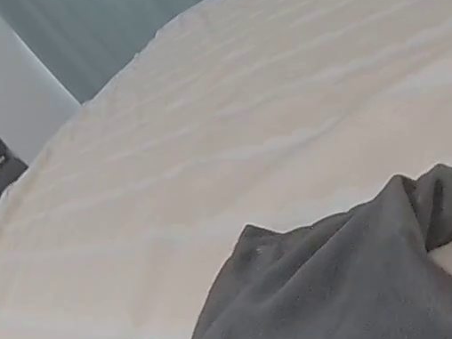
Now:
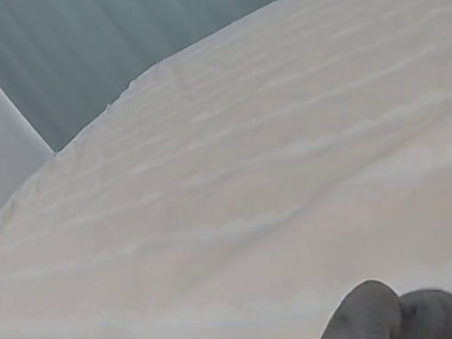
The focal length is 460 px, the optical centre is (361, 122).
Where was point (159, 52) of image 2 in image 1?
[183, 2]
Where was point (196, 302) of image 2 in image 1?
[239, 209]
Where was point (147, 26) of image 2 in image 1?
out of view
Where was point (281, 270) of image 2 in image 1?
[320, 174]
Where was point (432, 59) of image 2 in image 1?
out of view
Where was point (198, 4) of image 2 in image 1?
out of view
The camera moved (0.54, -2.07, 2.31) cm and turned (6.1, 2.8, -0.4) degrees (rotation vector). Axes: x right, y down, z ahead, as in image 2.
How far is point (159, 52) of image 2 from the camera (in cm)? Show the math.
In image 1: (183, 2)
Lens distortion: too large to triangulate
Estimated depth ≈ 171.0 cm
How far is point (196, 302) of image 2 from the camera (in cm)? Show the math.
In image 1: (239, 209)
Lens distortion: too large to triangulate
Estimated depth ≈ 25.0 cm
